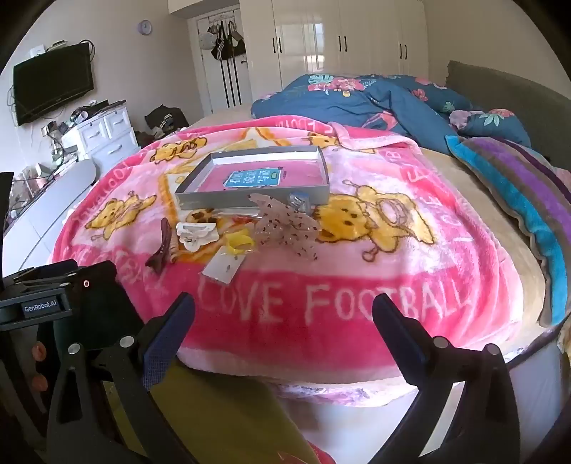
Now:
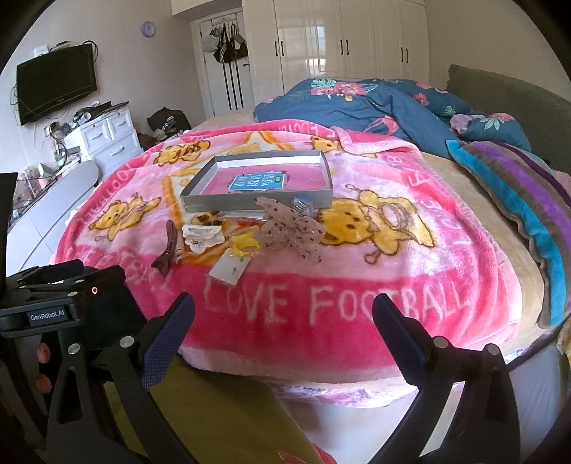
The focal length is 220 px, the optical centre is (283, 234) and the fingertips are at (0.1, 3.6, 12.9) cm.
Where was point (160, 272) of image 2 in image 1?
[155, 271]
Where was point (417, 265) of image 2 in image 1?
[416, 262]
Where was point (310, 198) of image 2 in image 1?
[305, 194]
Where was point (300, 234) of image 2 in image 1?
[295, 231]
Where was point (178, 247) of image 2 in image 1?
[172, 245]
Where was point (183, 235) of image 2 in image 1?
[177, 233]
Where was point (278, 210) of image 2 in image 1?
[272, 206]
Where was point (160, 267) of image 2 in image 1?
[154, 266]
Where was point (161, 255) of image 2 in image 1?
[155, 254]
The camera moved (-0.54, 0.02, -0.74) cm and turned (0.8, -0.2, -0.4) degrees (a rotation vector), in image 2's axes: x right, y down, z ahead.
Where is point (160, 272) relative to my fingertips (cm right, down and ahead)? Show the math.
Match in image 1: (155, 271)
Lens distortion: too large to triangulate
Estimated depth ≈ 30.0 cm
Right of the camera ≈ -19.2 cm
Down from the camera ≈ 5.9 cm
Offset = (right, down, depth) - fingertips = (-19.2, 5.9, 30.0) - (0.1, 3.6, 12.9) = (-19.3, 2.3, 17.1) cm
Between the fingers? no
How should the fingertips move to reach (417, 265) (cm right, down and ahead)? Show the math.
Match in image 1: (416, 262)
Lens distortion: too large to triangulate
Estimated depth ≈ 27.0 cm
Right of the camera ≈ 19.0 cm
Down from the camera ≈ 4.3 cm
Offset = (right, down, depth) - fingertips = (19.0, 4.3, 27.0) - (0.1, 3.6, 12.9) = (18.9, 0.7, 14.1) cm
Between the fingers? no
